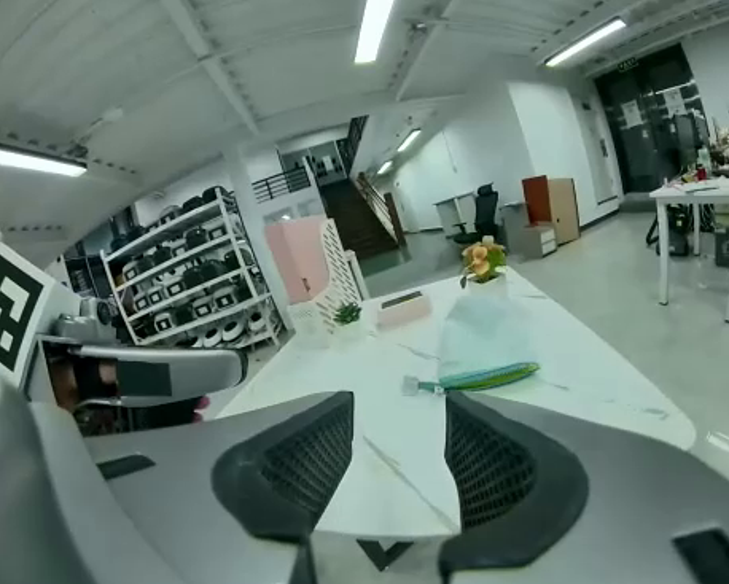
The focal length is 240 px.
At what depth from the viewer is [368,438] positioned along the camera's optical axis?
11.45 inches

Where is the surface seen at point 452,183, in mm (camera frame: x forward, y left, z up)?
(4107, -1664, 2078)

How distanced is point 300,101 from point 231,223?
1.809m

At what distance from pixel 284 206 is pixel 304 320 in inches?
179.18

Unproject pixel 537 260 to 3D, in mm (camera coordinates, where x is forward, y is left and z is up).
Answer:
(2468, -2106, 367)

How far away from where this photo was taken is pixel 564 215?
2.456 meters

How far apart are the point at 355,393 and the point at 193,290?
10.373 feet

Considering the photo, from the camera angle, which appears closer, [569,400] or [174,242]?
[569,400]

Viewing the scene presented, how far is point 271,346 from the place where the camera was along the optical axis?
2.895 m

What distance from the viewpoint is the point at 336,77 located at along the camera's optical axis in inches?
89.40

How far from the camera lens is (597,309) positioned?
1.242m

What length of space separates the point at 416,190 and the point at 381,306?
15.915ft

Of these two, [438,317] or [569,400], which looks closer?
[569,400]

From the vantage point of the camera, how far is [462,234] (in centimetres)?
341.8

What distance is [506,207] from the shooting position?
284.6 centimetres

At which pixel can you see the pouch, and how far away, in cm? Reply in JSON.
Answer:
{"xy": [484, 338], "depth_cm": 35.7}

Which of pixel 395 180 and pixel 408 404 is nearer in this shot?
pixel 408 404

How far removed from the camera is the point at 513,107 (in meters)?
2.274
